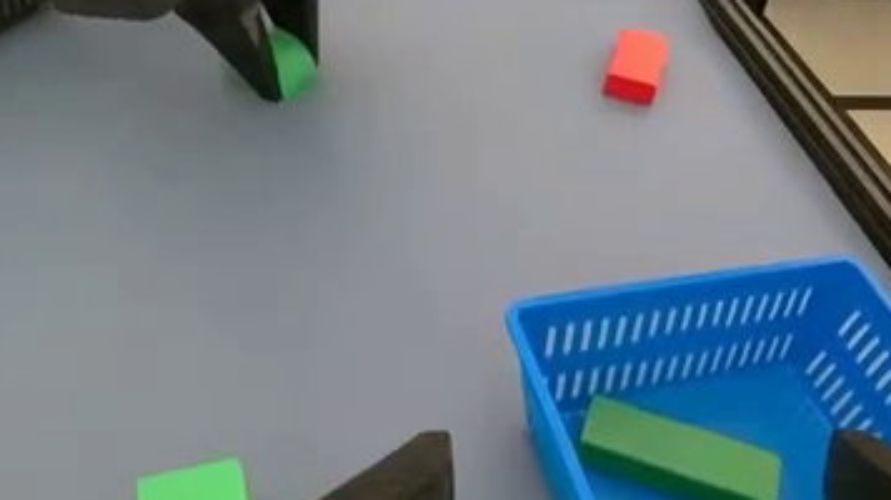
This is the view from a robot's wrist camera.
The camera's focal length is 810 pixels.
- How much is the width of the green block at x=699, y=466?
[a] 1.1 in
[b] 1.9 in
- a
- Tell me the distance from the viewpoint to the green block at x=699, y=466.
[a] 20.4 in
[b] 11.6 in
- b
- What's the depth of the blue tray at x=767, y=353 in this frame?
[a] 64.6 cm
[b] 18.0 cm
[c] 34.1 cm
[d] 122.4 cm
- c
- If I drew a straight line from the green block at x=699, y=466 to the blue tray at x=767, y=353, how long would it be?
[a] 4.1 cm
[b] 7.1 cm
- b
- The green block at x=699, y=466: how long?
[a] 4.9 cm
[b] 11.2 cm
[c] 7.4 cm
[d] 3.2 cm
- c
